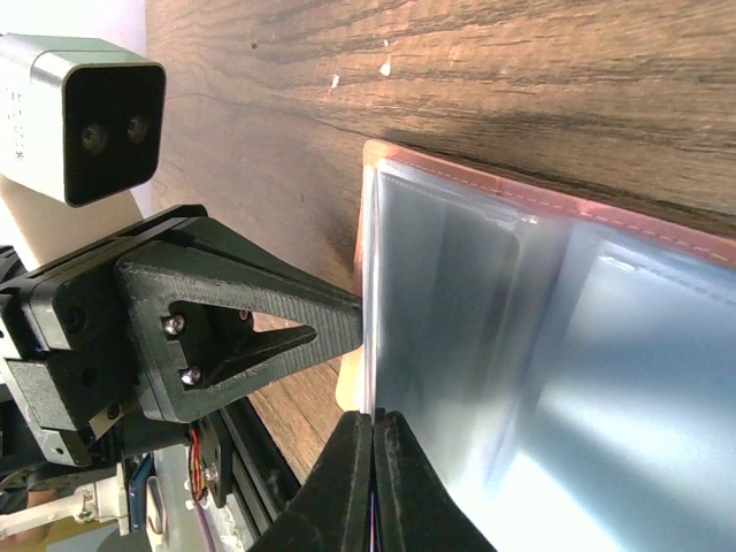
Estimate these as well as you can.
Please tell me the depth of the spot at pixel (x=120, y=220) as seen from the camera.
[a] 176 millimeters
[b] 320 millimeters
[a] 176 millimeters
How far from the camera would you say the spot at pixel (x=304, y=300) is?
[a] 75 millimeters
[b] 147 millimeters
[b] 147 millimeters
What distance is the spot at pixel (x=564, y=510) from the camera at?
[a] 47 millimeters
[b] 93 millimeters
[b] 93 millimeters
I want to know how far the spot at pixel (x=220, y=506) is from the camera.
[a] 350 millimeters
[b] 508 millimeters
[c] 241 millimeters
[a] 350 millimeters
